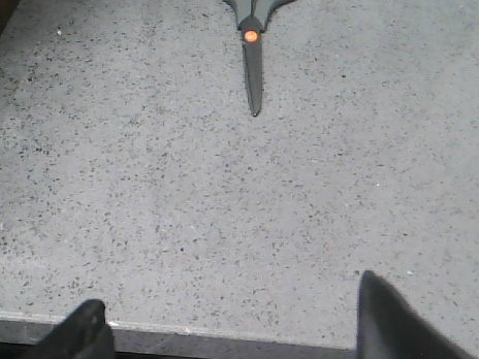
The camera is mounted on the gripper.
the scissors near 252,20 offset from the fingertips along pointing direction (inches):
13
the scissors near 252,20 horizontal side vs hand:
right
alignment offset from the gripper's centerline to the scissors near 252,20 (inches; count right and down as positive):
1, -2
